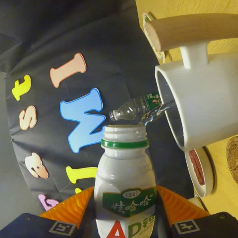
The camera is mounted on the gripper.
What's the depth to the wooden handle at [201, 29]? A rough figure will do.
4 cm.

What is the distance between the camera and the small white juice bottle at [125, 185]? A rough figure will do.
9 cm.

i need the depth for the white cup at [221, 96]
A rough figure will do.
6 cm.

